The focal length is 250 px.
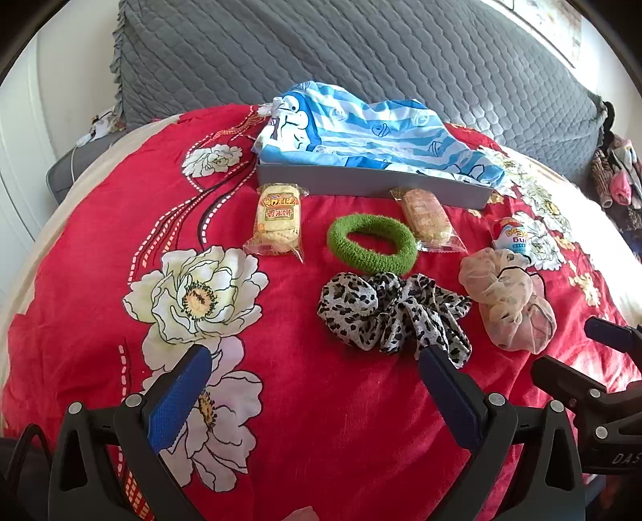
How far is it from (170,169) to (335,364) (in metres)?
0.32

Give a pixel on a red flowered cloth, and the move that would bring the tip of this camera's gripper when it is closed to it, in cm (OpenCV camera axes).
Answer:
[321,400], offset (0.3, 4.3, 0.8)

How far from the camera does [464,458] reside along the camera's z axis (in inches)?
3.96

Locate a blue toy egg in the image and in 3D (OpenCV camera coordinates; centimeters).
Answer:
(513, 238), at (20.4, -3.8, 19.6)

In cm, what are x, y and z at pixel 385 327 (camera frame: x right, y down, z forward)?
(4.3, 3.3, 14.9)

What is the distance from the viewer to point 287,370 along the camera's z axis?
0.490ft

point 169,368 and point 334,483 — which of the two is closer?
point 334,483

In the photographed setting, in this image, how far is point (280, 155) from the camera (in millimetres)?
234

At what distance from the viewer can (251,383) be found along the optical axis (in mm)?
138

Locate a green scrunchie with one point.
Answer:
[373, 243]

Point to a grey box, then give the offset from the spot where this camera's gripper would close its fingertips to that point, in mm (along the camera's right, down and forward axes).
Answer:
(373, 182), offset (64, -139, 129)

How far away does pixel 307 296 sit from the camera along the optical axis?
190 millimetres

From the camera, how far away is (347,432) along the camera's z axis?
12.5 cm

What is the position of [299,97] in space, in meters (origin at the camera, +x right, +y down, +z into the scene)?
(-0.030, -0.304, 0.346)

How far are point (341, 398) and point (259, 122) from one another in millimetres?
467

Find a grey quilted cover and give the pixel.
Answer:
[360, 51]

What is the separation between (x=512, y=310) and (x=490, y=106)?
826 mm

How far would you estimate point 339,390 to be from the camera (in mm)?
143

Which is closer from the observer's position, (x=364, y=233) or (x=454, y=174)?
(x=364, y=233)

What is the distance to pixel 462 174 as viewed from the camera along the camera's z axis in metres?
0.29

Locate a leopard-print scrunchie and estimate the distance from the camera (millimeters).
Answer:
(391, 310), 153 millimeters

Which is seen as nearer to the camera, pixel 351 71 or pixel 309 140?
pixel 309 140

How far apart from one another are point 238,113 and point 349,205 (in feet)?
1.26
